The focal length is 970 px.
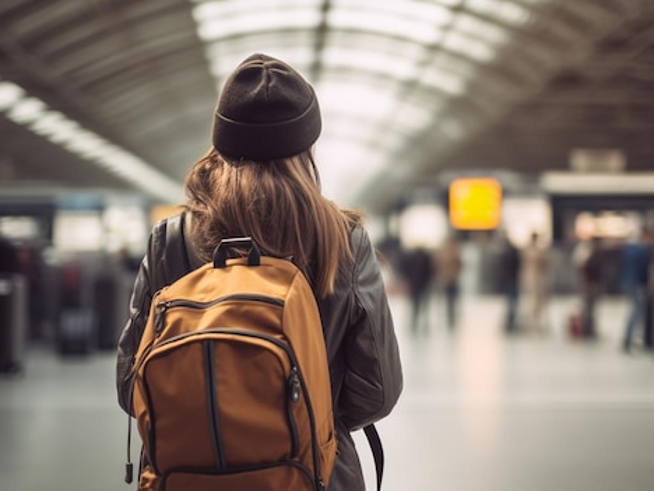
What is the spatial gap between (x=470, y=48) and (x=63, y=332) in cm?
1977

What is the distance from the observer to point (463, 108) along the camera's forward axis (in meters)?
37.8

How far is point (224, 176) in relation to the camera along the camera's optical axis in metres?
2.01

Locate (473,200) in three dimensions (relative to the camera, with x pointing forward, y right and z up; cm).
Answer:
(2135, 322, 99)

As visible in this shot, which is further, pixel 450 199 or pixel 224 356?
pixel 450 199

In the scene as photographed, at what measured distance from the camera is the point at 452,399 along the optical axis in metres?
8.44

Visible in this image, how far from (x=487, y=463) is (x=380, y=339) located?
12.7ft

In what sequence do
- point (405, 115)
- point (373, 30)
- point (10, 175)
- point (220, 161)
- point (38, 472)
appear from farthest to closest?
point (405, 115) > point (373, 30) > point (10, 175) > point (38, 472) > point (220, 161)

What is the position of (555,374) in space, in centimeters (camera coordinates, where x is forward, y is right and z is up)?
(1039, 246, -138)

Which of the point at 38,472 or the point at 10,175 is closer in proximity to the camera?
the point at 38,472

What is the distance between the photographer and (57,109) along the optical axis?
31123mm

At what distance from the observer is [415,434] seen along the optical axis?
6.72 m

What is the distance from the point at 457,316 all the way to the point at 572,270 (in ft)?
34.2

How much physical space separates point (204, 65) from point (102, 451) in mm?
27148

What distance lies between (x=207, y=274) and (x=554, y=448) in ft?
15.4

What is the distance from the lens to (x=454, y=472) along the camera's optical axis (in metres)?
5.40

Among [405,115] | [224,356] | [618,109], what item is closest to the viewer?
[224,356]

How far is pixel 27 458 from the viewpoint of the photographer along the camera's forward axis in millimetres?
5853

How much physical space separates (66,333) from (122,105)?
23282 millimetres

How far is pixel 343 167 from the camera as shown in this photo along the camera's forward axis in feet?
232

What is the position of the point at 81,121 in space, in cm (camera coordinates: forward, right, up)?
(3392, -850, 431)

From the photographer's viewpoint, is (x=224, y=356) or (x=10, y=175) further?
(x=10, y=175)

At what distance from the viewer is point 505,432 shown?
264 inches
